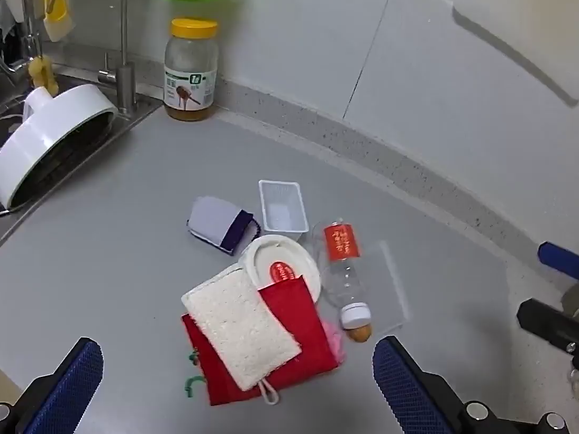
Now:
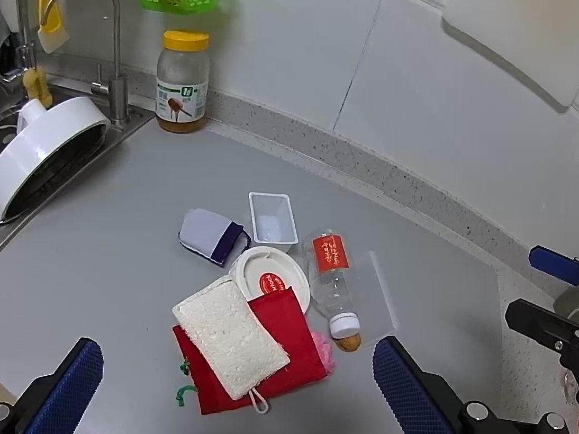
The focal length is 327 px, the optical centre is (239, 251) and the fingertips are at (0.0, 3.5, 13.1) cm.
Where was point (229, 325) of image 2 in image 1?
[239, 314]
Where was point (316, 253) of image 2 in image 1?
[327, 242]
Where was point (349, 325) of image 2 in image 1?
[360, 316]
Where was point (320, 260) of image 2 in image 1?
[331, 249]
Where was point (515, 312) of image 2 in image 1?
[527, 311]
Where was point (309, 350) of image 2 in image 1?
[320, 340]
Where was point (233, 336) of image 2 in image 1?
[243, 325]
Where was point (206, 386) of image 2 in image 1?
[215, 376]
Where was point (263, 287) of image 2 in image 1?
[274, 275]
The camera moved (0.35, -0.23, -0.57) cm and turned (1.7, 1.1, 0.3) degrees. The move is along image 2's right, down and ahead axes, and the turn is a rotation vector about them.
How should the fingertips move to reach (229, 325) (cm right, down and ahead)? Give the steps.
Same point in image 1: (239, 314)
Lens distortion: small
With the camera's turn undone = (239, 314) rotated by (-1.7, -1.1, -0.3) degrees = (233, 324)
Disparity in x = 233 - 229 = 4 px, too small to triangulate
Depth by eye: about 28.7 cm
Right of the camera = (x - centre x) * depth / focal length = (229 - 239) * 28.7 / 327 = -0.9 cm
Down from the camera = (y - centre y) * depth / focal length = (325 - 251) * 28.7 / 327 = 6.5 cm
From the fingertips = (right, down, depth) - fingertips = (-0.9, 6.5, 28.7) - (0.0, 3.5, 13.1) = (-0.9, 3.0, 15.6) cm
Would the fingertips close on that exact spot? no
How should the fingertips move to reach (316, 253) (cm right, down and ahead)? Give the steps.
Same point in image 1: (327, 242)
Lens distortion: small
With the camera's turn undone = (327, 242) rotated by (-1.7, -1.1, -0.3) degrees = (320, 251)
Disparity in x = 320 - 316 = 4 px, too small to triangulate
Depth by eye: about 36.0 cm
Right of the camera = (x - centre x) * depth / focal length = (316 - 239) * 36.0 / 327 = 8.5 cm
Down from the camera = (y - centre y) * depth / focal length = (253 - 251) * 36.0 / 327 = 0.2 cm
From the fingertips = (right, down, depth) - fingertips = (8.5, 0.2, 36.0) - (0.0, 3.5, 13.1) = (8.5, -3.3, 22.9) cm
Would the fingertips close on that exact spot? no
